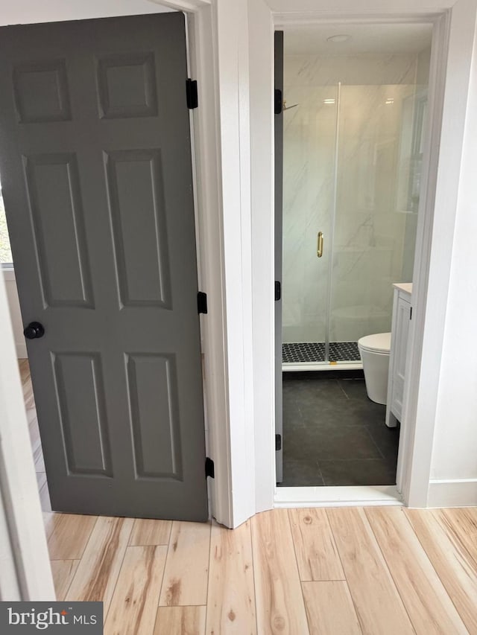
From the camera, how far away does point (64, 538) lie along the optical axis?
208 centimetres

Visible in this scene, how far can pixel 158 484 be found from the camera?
214 cm

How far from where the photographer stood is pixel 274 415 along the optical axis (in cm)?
219

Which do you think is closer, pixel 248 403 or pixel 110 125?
pixel 110 125

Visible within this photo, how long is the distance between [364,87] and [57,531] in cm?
375

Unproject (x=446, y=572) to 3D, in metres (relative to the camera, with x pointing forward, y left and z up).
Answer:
(1.85, -0.84, -1.03)

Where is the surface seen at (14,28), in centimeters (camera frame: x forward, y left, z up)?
(166, 81, 105)

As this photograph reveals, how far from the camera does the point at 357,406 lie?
326 cm

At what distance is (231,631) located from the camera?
5.30ft

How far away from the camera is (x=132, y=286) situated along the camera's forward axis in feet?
6.18

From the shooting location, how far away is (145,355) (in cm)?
197

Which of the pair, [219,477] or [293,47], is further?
[293,47]

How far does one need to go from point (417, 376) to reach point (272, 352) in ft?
2.21

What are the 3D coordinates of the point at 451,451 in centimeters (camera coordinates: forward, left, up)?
(219, -102, -64)

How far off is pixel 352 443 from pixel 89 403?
1598mm

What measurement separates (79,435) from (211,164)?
53.1 inches

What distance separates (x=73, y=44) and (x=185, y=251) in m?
0.84

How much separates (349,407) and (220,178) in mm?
2126

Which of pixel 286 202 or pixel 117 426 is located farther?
pixel 286 202

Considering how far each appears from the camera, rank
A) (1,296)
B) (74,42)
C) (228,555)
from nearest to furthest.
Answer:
1. (1,296)
2. (74,42)
3. (228,555)

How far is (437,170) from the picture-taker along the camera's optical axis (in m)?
1.83

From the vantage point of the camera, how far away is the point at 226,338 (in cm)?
186

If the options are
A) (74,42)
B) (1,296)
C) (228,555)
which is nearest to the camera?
(1,296)
